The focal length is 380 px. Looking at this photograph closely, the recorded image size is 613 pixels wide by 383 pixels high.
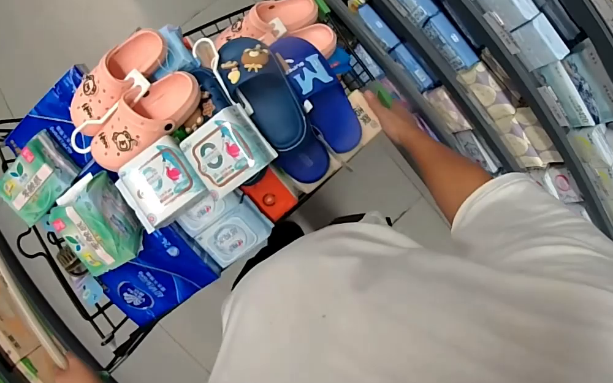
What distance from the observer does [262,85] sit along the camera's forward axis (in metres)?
0.59

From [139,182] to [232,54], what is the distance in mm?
255

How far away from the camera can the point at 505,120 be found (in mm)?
843

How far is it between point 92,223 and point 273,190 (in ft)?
1.08

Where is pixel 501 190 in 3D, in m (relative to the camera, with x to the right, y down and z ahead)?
(0.210, 0.004, 0.371)

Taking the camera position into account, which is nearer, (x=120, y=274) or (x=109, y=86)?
(x=109, y=86)

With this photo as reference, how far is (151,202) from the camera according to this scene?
512 mm

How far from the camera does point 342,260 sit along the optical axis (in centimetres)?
40.6

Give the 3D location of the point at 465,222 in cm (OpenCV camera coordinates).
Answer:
(16.9, 3.7, 38.0)

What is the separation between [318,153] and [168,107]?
0.898 feet

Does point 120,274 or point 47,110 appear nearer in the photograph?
point 47,110

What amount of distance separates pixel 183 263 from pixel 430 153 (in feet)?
1.45

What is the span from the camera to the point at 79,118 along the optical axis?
1.710 feet

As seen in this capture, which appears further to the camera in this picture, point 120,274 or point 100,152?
point 120,274

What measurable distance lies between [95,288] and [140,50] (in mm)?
412

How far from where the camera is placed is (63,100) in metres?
0.54

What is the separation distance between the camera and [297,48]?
0.65 metres

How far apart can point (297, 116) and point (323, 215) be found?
1.30 m

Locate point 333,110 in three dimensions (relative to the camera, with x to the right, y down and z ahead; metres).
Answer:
(0.048, -0.142, 0.656)

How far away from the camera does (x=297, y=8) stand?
2.246 ft

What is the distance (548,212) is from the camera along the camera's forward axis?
29.6 cm
